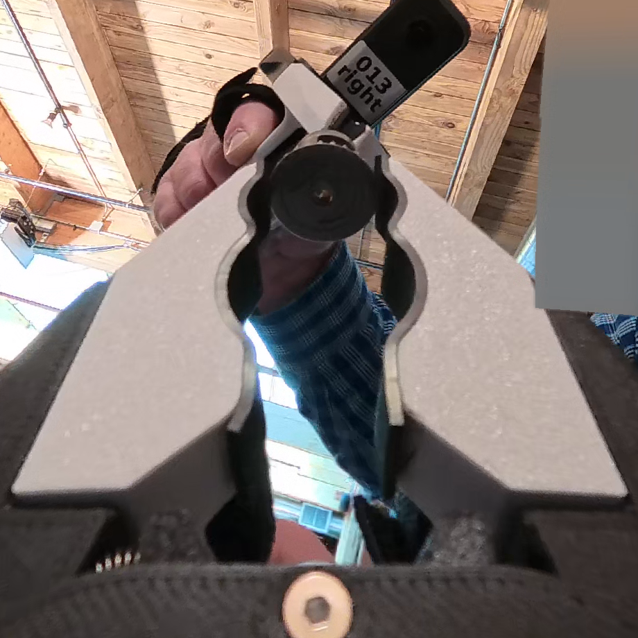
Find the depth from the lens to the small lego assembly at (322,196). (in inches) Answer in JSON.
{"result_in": 5.5}
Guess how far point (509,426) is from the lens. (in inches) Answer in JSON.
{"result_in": 2.9}
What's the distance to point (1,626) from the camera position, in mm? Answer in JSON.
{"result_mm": 54}
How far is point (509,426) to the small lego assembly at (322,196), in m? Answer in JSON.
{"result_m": 0.083}
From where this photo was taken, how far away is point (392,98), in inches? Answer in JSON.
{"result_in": 11.9}
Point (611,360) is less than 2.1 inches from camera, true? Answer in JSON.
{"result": false}
